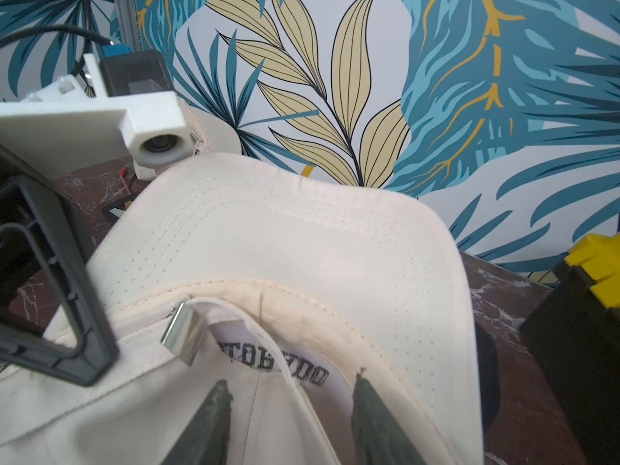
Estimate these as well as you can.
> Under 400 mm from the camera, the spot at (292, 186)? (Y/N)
Y
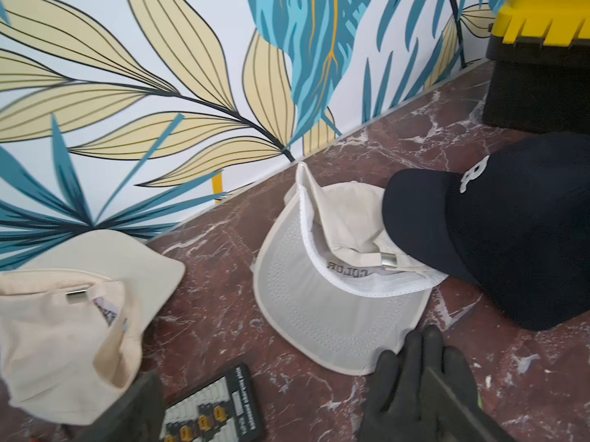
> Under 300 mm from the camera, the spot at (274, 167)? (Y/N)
N
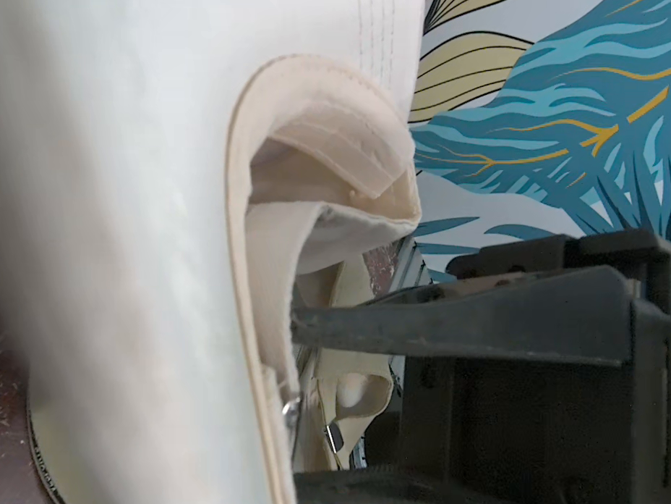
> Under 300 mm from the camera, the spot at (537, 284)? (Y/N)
Y
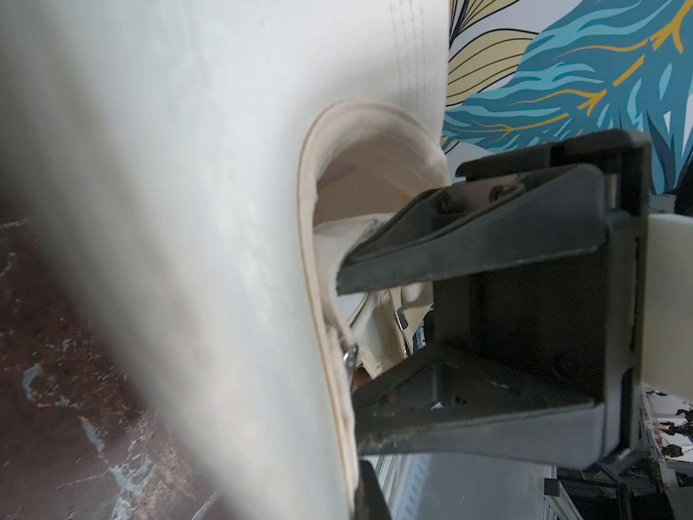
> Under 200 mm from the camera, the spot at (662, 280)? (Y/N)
Y
